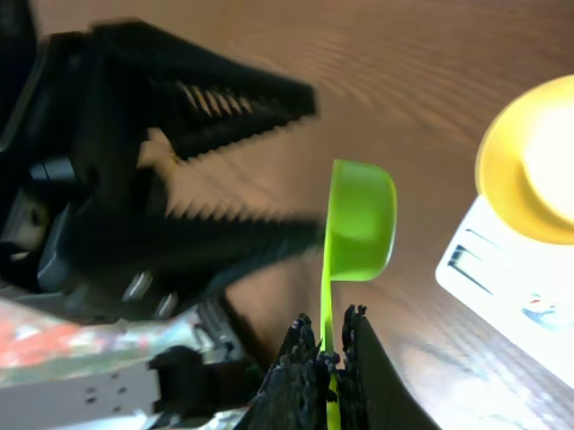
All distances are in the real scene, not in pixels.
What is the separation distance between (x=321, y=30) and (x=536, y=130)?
1.355 ft

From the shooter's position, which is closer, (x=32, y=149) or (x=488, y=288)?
(x=32, y=149)

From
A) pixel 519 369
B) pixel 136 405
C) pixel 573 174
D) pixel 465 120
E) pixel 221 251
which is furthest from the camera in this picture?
pixel 136 405

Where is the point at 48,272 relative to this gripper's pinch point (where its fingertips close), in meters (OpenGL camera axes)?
(-0.070, 0.019, -0.013)

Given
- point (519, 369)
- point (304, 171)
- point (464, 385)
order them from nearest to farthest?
point (519, 369) < point (464, 385) < point (304, 171)

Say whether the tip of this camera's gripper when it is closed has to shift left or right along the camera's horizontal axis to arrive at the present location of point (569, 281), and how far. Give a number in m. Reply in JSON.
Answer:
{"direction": "right", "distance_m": 0.209}

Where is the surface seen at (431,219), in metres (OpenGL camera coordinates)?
(0.154, -0.004, -0.403)

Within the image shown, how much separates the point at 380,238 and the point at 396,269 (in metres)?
0.32

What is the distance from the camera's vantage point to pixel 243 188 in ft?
2.29

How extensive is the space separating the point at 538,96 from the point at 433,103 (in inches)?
6.44

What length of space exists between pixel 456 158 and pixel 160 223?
1.157ft

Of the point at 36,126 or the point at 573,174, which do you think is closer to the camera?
the point at 36,126

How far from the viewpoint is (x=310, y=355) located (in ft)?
0.27

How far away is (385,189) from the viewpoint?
0.13m

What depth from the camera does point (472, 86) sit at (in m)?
0.39

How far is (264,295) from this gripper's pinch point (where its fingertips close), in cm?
51.5

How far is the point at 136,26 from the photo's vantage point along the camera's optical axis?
152 millimetres

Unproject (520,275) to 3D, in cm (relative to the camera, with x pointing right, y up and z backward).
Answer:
(19.5, -5.0, -30.7)

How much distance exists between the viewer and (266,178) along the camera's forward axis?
0.65 metres

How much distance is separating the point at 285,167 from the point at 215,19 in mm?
448

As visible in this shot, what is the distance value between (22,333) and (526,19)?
116.6 cm

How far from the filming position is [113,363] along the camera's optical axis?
1.17 m

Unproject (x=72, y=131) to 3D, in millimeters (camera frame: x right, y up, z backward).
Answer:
(-70, 27, -132)

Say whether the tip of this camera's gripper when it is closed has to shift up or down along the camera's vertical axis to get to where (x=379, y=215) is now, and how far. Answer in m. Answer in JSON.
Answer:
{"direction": "up", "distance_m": 0.034}

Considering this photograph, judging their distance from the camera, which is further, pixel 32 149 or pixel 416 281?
pixel 416 281

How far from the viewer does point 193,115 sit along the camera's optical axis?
7.01 inches

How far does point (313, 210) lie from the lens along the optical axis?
0.55 metres
